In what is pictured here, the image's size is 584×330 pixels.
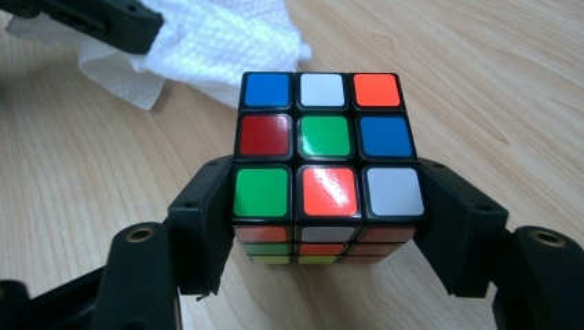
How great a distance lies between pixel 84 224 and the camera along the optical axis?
0.494 ft

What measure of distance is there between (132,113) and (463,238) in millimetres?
189

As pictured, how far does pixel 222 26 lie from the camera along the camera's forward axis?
0.423 ft

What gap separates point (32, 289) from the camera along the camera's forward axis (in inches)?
5.33

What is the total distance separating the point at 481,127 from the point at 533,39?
0.306 feet

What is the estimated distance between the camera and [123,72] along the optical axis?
0.158 m

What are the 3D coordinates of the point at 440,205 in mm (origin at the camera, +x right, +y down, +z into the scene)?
(35, 10, 71)

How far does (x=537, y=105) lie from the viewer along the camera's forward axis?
176 millimetres

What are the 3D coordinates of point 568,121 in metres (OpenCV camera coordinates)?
(0.157, -0.024, 0.169)

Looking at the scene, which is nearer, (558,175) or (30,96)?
(558,175)

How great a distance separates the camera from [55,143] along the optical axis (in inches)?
6.97

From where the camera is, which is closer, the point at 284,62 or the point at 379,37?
the point at 284,62

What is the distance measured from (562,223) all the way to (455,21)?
6.04 inches

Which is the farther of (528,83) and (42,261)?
(528,83)

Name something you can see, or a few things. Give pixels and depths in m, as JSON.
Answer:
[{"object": "multicoloured plastic puzzle cube", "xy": [324, 138], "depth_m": 0.082}]

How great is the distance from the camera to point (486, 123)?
171mm

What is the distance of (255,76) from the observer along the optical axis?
92 mm

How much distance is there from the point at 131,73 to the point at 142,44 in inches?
1.79
